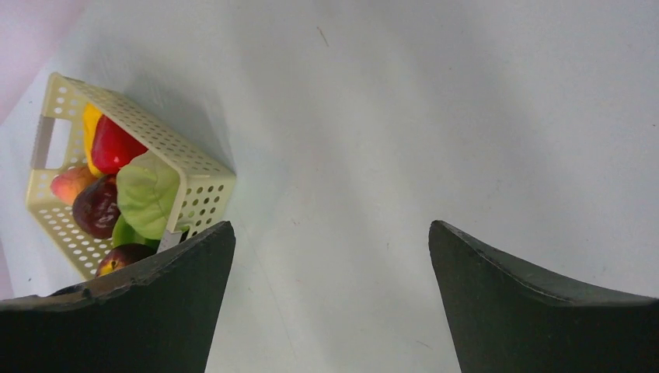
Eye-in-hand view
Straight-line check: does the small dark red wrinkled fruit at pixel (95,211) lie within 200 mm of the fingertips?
No.
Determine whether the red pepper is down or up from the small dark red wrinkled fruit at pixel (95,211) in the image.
up
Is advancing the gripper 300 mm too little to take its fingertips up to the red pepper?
No.
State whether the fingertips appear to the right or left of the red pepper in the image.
right
